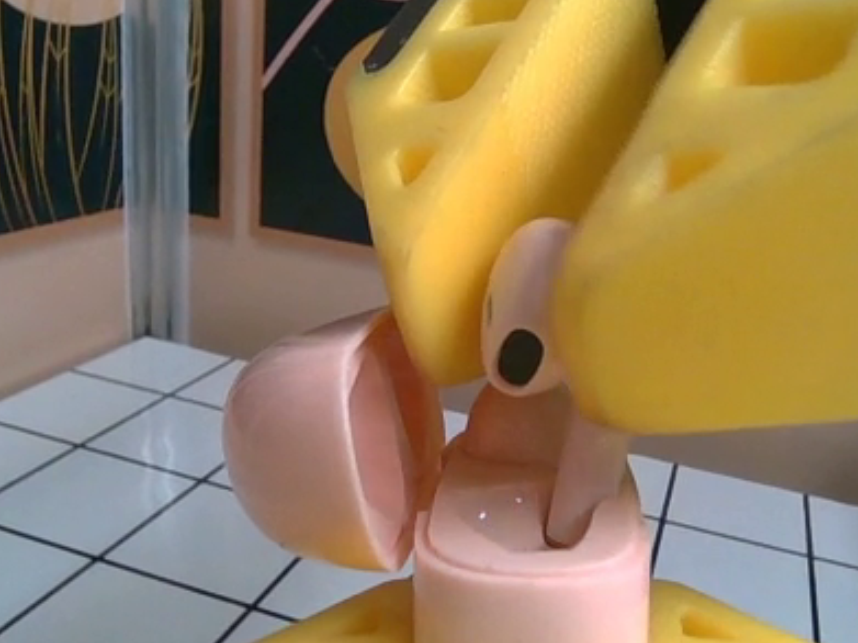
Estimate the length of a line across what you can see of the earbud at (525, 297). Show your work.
Real size ~ 1.5 cm
Opposite edges: (518, 396), (531, 223)
Size in the image = sqrt((531 - 518)**2 + (396 - 223)**2) = 173 px
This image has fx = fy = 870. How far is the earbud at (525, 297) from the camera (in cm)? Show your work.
Distance = focal length * real size / size in the image = 870 * 1.5 / 173 = 7.5 cm
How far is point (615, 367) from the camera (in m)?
0.065
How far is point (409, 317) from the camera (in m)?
0.076
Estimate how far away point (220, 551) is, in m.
0.512
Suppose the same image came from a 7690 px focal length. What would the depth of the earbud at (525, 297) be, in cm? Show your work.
Distance = focal length * real size / size in the image = 7690 * 1.5 / 173 = 66.7 cm
